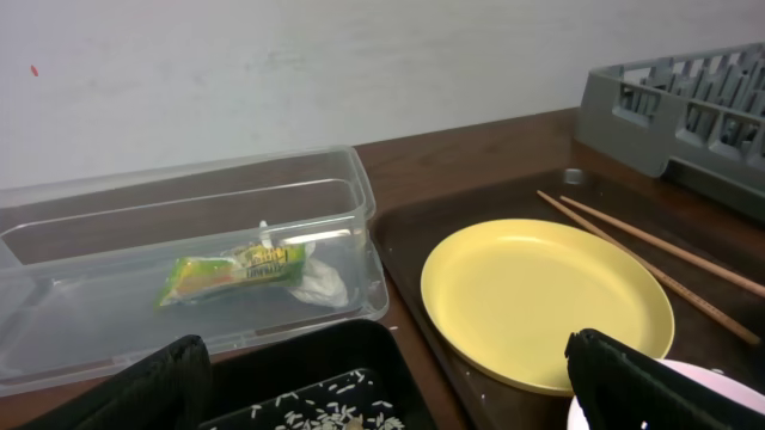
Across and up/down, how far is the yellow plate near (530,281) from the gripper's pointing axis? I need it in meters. 0.126 m right, 0.128 m down.
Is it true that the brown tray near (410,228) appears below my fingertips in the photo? No.
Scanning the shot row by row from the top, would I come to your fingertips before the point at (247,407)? Yes.
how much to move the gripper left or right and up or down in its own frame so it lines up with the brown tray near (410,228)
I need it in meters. 0.027 m right, 0.123 m down.
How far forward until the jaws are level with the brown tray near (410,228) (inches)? ~11.7 in.
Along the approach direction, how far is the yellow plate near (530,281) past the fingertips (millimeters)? ~207 mm.
